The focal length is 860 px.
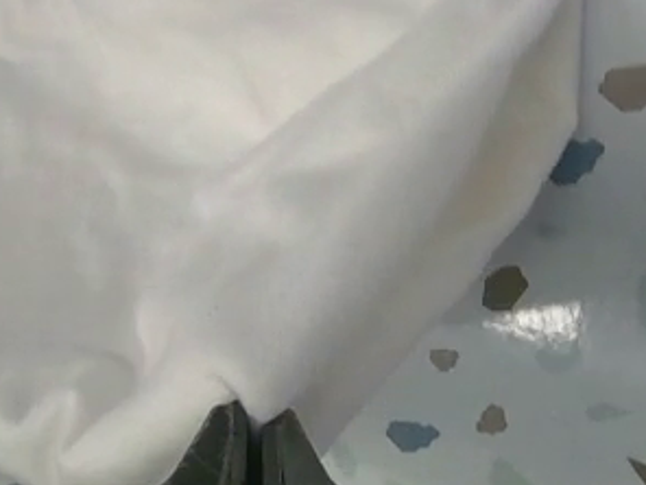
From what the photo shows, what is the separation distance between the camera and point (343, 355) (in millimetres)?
165

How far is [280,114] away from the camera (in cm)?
26.3

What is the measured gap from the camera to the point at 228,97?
0.894 feet

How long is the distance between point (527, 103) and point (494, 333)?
0.072 meters

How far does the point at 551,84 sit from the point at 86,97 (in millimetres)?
155

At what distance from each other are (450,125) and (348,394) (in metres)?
0.067

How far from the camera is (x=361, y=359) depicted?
0.173m

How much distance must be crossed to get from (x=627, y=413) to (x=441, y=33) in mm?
118

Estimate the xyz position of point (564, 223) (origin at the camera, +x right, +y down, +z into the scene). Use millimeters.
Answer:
(68, -5, 249)

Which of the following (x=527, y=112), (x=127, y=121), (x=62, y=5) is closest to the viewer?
(x=527, y=112)

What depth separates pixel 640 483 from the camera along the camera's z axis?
24.4 centimetres

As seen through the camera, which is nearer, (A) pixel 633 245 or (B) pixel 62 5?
(A) pixel 633 245

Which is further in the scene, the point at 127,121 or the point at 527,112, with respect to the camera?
the point at 127,121

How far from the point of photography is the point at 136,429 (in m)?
0.166

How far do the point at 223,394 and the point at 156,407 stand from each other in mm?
21

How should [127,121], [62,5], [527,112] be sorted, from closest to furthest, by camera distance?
[527,112] → [127,121] → [62,5]

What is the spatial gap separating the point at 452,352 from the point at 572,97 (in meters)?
0.086

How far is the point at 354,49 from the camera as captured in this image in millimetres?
254

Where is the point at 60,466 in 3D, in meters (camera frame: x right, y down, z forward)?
(-0.059, 0.050, 0.185)

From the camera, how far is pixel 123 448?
0.170 meters

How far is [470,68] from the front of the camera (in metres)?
0.206

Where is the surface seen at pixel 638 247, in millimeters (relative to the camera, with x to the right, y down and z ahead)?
(85, 2, 239)

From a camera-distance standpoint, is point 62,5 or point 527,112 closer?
point 527,112
